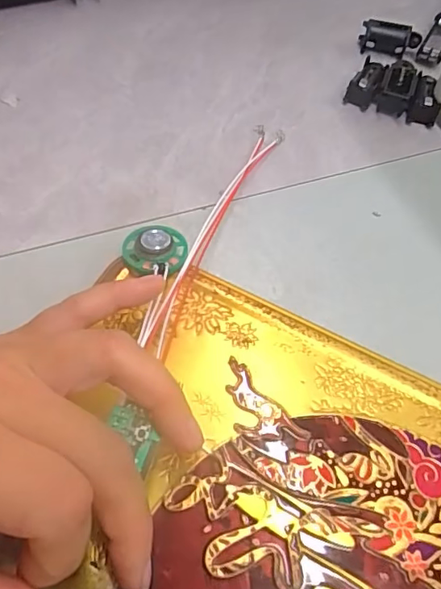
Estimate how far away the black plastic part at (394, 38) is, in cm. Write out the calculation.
Endpoints: (359, 35), (421, 42)
Actual size ≈ 3.8 cm
Apparent size = √((421 − 359)² + (42 − 35)²) = 62 px
Focal length ≈ 510 px
Distance = focal length × actual size ÷ apparent size = 510 × 3.8 ÷ 62 = 31.3 cm
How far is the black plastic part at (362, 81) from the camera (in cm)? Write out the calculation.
Endpoints: (370, 56), (350, 105)
Actual size ≈ 3.0 cm
Apparent size = √((370 − 350)² + (105 − 56)²) = 53 px
Distance = focal length × actual size ÷ apparent size = 510 × 3.0 ÷ 53 = 28.9 cm
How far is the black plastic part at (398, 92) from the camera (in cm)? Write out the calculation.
Endpoints: (406, 60), (388, 115)
Actual size ≈ 3.2 cm
Apparent size = √((406 − 388)² + (115 − 60)²) = 58 px
Distance = focal length × actual size ÷ apparent size = 510 × 3.2 ÷ 58 = 28.1 cm
